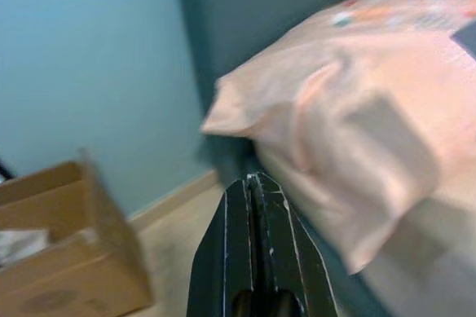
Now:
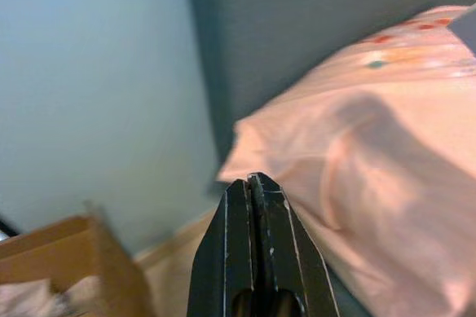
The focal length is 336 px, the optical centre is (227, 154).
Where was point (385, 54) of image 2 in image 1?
[350, 14]
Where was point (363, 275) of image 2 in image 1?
[327, 210]
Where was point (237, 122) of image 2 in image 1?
[218, 79]
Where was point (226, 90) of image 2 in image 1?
[208, 48]
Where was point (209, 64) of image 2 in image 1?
[192, 24]
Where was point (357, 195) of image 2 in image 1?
[319, 133]
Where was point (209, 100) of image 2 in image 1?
[194, 62]
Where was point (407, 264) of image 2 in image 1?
[359, 187]
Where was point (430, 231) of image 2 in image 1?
[378, 155]
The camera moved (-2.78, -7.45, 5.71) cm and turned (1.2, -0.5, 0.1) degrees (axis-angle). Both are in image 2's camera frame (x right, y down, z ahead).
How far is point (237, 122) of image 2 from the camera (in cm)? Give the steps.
In image 1: (218, 79)
Lens distortion: small
With the camera's turn undone = (218, 79) rotated by (-1.2, 0.5, -0.1) degrees = (221, 86)
Shift in y = 86 − 122 = -36 px
Pixels from centre = 86 − 154 = -68 px
Depth = (focal length × move down − pixels from centre × move ahead) / shift = (336 × (-7.45) − (-68) × 5.71) / (-36) = (-2503.2 − (-388.28)) / (-36) = -2114.92 / (-36) = 58.7 cm
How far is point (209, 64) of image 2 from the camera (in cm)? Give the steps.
In image 1: (192, 24)
Lens distortion: small
With the camera's turn undone = (192, 24) rotated by (-1.2, 0.5, -0.1) degrees = (195, 32)
Shift in y = 32 − 64 = -32 px
Pixels from centre = 32 − 154 = -122 px
Depth = (focal length × move down − pixels from centre × move ahead) / shift = (336 × (-7.45) − (-122) × 5.71) / (-32) = (-2503.2 − (-696.62)) / (-32) = -1806.58 / (-32) = 56.5 cm
